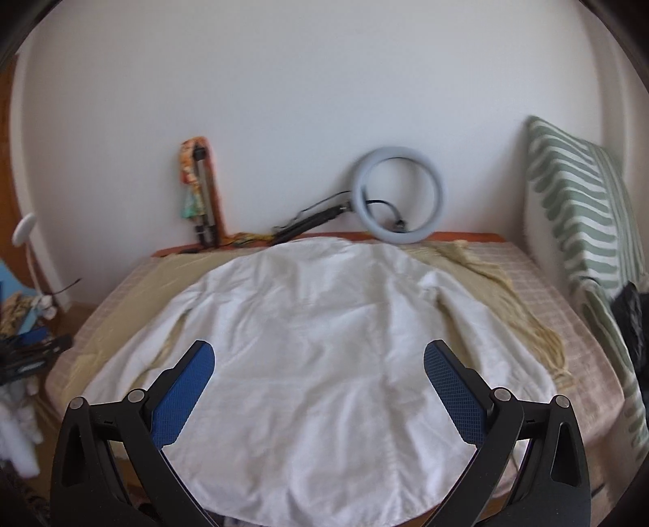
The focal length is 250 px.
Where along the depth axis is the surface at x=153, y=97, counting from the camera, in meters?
Roughly 0.486 m from the viewpoint.
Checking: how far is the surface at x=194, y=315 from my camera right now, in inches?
About 16.0 in from the camera.
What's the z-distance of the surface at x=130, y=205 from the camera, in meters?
I'd estimate 0.678 m.
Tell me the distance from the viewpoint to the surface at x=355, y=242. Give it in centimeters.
The depth is 61.8 cm.
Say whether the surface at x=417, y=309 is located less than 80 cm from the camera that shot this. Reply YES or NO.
YES
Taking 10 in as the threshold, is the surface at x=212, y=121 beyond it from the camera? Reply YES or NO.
YES
